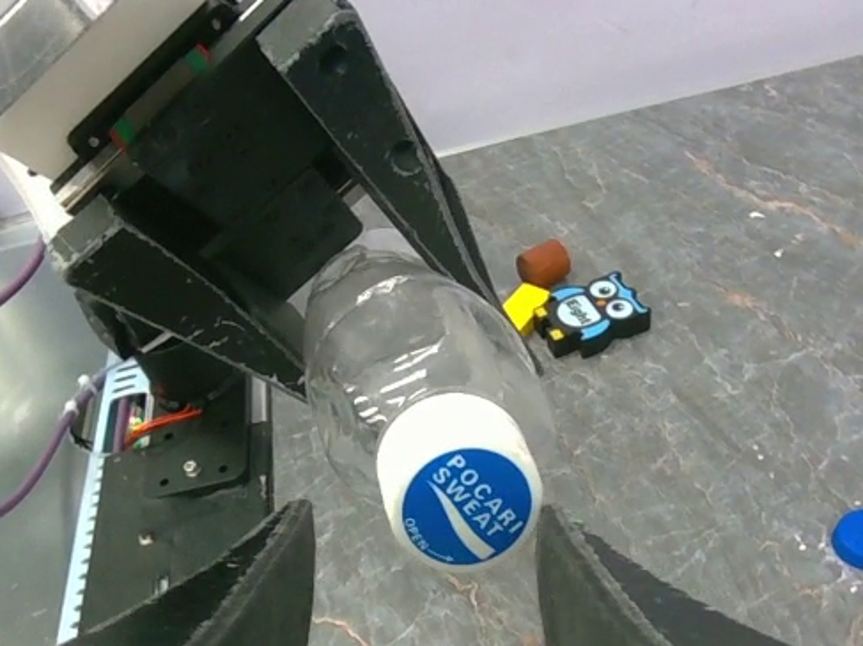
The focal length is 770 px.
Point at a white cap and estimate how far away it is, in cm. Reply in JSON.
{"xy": [461, 503], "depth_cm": 13.9}
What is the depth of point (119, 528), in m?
0.485
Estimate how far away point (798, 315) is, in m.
0.505
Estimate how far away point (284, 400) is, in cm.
53.8
